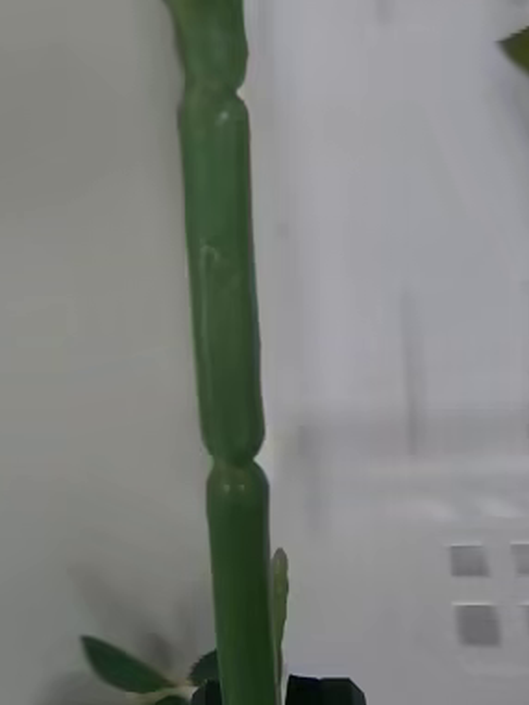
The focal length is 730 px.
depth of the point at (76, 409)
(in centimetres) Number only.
34.1
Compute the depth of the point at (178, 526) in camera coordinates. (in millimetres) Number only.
347
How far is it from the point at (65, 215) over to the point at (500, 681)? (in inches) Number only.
9.8
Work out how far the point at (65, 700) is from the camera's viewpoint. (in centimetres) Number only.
38.4
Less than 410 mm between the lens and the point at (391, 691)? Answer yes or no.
Yes.
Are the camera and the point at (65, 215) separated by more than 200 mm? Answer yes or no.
Yes.
